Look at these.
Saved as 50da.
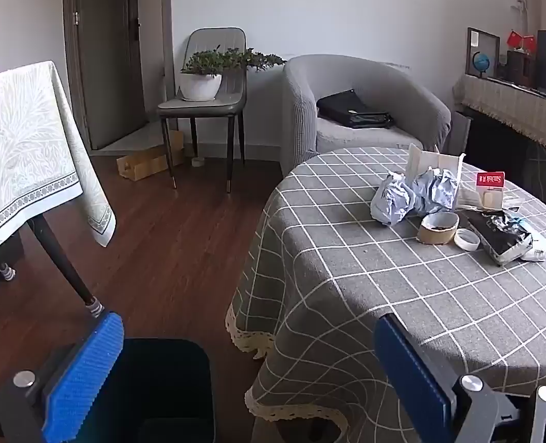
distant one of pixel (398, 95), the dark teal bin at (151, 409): pixel (398, 95)
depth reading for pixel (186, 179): 169 centimeters
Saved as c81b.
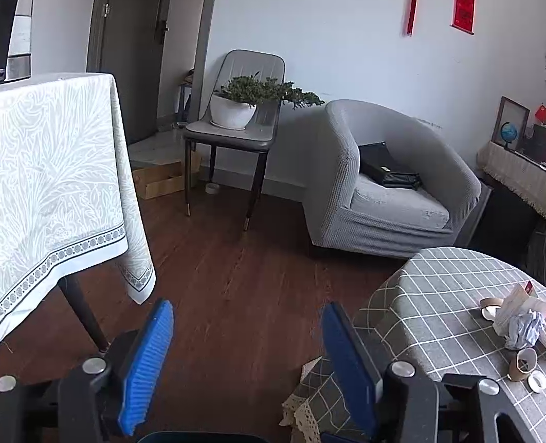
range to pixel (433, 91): 151 centimeters
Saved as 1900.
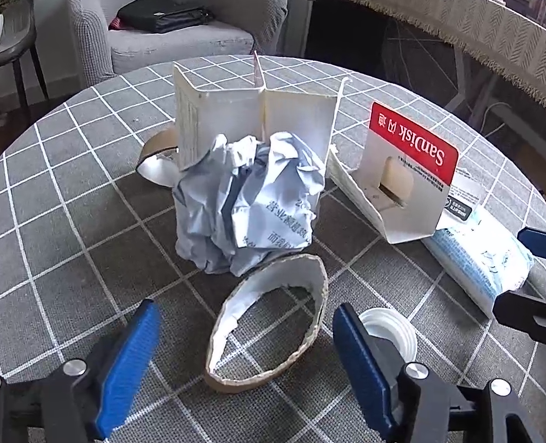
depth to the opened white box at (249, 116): 11 centimeters
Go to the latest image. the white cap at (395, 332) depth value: 12 centimeters
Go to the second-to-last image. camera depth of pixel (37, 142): 29 centimeters
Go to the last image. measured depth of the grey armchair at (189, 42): 84 centimeters
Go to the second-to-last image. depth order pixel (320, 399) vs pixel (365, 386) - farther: pixel (320, 399)
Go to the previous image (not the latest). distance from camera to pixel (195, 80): 166 centimeters
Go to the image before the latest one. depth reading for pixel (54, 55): 135 centimeters
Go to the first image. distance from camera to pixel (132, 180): 167 centimeters
